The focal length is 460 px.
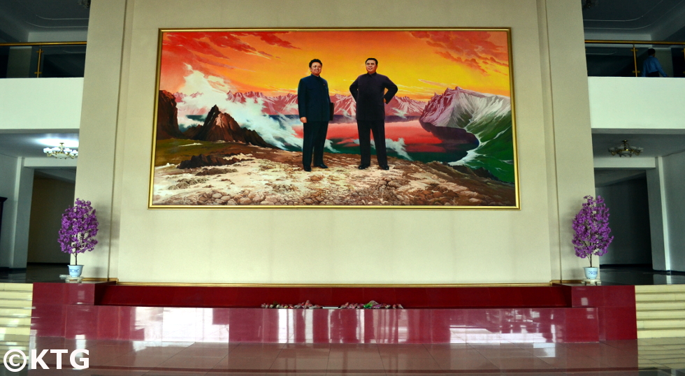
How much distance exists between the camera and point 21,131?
362 inches

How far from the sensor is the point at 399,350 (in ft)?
20.6

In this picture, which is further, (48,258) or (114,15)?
(48,258)

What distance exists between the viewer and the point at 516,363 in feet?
18.5

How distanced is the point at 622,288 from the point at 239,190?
21.2 ft

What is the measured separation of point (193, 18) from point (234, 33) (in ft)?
2.83

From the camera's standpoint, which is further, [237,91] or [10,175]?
[10,175]

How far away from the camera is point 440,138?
8.20 metres

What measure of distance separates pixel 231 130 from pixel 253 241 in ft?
6.68

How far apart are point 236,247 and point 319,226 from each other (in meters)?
1.50

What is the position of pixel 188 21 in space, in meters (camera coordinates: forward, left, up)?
(8.61, 2.89, 3.13)

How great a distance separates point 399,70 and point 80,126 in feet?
19.8

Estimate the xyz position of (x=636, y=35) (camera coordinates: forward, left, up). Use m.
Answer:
(12.39, -7.93, 4.12)

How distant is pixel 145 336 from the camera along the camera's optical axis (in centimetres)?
693

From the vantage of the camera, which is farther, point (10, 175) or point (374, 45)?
point (10, 175)

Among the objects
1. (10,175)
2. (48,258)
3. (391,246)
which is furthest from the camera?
(48,258)

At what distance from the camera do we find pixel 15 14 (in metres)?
11.6

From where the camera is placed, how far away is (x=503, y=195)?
806 cm

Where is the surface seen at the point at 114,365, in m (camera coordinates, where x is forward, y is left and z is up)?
(5.45, 2.71, -2.11)

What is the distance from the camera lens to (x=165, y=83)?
843cm

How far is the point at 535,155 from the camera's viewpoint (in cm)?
822

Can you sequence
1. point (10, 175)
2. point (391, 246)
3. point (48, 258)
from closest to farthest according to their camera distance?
point (391, 246) → point (10, 175) → point (48, 258)

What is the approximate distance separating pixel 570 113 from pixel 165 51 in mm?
7482
